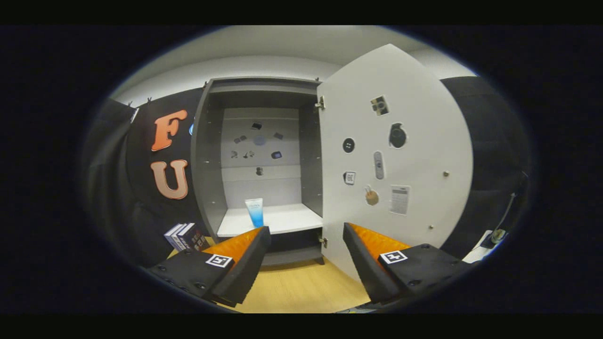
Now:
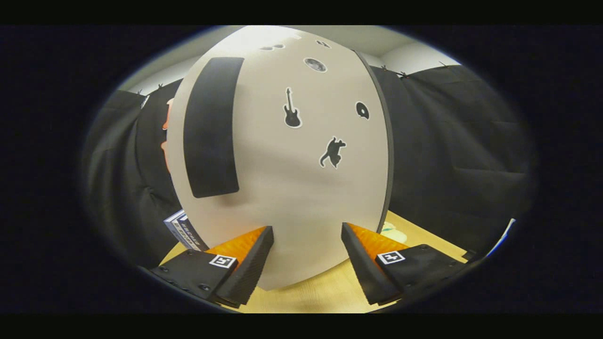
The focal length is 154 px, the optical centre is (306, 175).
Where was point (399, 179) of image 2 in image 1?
hidden
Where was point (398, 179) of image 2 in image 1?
hidden
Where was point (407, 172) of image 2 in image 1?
hidden
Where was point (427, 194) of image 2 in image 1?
hidden
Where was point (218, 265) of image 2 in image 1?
on the gripper
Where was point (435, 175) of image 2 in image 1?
hidden
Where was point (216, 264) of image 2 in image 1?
on the gripper
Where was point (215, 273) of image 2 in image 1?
on the gripper
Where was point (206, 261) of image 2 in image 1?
on the gripper
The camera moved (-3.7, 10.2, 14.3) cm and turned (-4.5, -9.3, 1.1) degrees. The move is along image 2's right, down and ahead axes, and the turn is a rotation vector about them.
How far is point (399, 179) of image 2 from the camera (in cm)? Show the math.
In image 1: hidden, so can't triangulate
Estimated depth ≈ 74.0 cm
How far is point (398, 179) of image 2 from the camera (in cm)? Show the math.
In image 1: hidden, so can't triangulate
Estimated depth ≈ 74.2 cm
